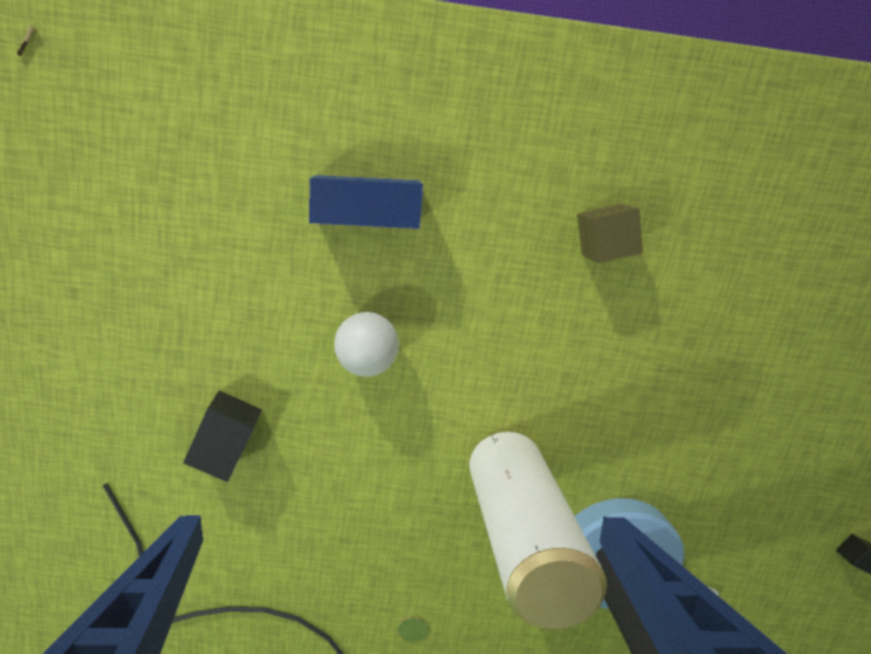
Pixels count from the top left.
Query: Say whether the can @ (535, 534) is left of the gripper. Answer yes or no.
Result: no
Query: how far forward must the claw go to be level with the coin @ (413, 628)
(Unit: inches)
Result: 11.1 in
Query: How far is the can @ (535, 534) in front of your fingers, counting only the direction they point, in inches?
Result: 6.6 in
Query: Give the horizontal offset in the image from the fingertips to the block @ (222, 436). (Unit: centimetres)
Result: 10.6 cm to the left
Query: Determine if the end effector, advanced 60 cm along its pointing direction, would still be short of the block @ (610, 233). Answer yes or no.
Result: no
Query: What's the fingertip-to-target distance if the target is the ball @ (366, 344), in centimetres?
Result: 24.9 cm
